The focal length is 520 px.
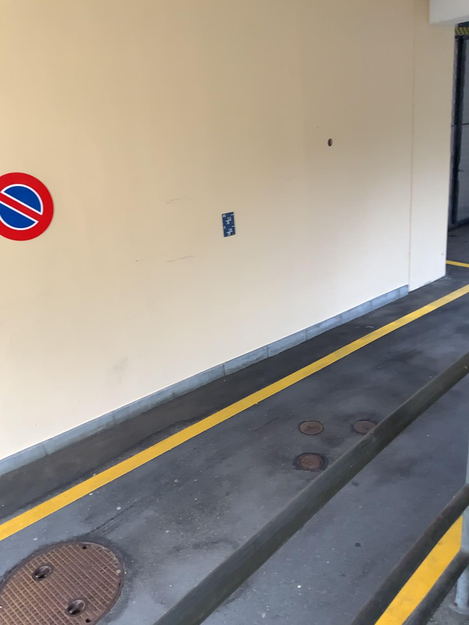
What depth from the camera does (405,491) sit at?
3.47 m

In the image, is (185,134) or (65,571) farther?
(185,134)

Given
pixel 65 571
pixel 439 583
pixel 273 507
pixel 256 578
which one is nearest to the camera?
pixel 439 583

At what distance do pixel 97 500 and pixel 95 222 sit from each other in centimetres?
216

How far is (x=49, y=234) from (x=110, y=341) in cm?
108

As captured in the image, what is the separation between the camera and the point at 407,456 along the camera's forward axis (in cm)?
383

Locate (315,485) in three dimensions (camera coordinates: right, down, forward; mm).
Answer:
(141, 311, 893)

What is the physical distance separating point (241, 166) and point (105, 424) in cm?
274

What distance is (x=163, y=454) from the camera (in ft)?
13.8

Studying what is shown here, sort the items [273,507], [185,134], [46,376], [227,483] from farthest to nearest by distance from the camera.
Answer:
[185,134] → [46,376] → [227,483] → [273,507]

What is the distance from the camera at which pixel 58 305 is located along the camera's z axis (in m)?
4.19

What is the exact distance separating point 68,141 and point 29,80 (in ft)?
1.58

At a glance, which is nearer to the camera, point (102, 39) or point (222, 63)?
point (102, 39)

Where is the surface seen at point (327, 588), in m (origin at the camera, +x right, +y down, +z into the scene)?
(0.51, 1.55, 2.83)

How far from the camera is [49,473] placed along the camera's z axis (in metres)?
4.09

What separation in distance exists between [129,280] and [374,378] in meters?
2.48

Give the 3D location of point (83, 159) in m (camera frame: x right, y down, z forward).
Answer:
(-1.18, -1.15, 4.05)

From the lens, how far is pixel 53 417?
4.37 m

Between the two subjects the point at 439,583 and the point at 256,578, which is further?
the point at 256,578

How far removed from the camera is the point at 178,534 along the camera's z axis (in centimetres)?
333

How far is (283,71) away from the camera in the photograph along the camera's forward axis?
499 centimetres

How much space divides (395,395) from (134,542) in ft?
8.29

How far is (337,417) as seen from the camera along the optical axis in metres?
4.47
